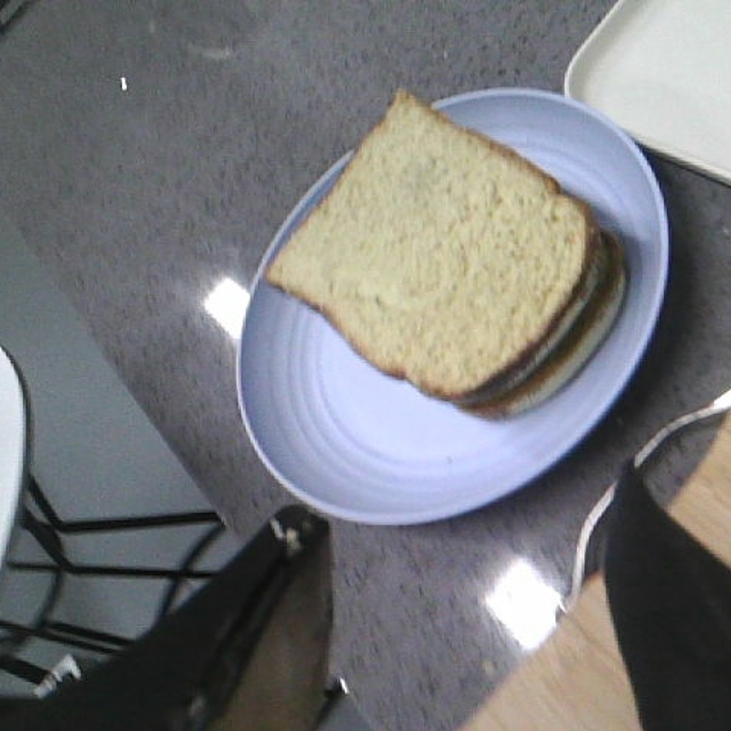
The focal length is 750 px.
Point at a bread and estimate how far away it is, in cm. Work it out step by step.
Pixel: (447, 258)
Edges: (371, 362), (523, 158)
Apparent size = sqrt((523 - 371)**2 + (362 - 158)**2) = 254 px
True size ~ 10.6 cm
Distance from the camera = focal length * true size / apparent size = 750 * 10.6 / 254 = 31.3 cm
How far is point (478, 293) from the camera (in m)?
0.300
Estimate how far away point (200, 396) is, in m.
0.438
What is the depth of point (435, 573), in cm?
32.2
